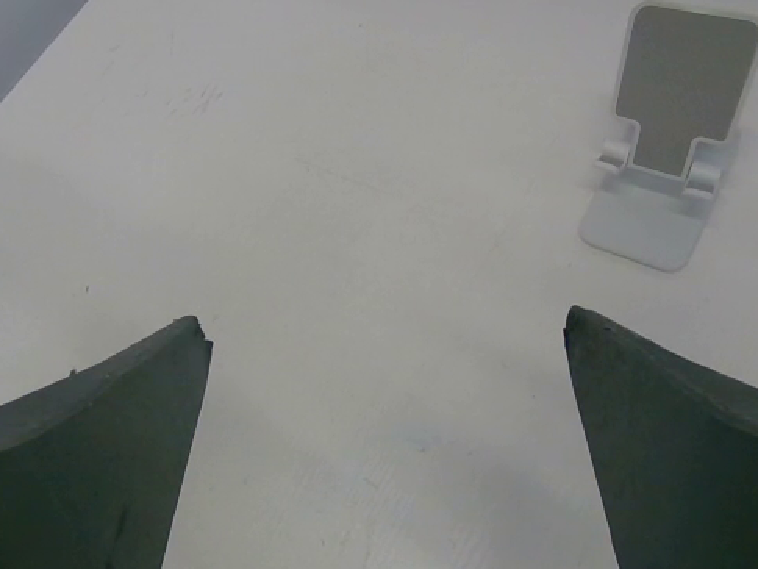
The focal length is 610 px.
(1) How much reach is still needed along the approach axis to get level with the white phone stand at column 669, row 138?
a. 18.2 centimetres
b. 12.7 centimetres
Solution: a.
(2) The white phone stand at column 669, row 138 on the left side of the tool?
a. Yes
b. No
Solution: b.
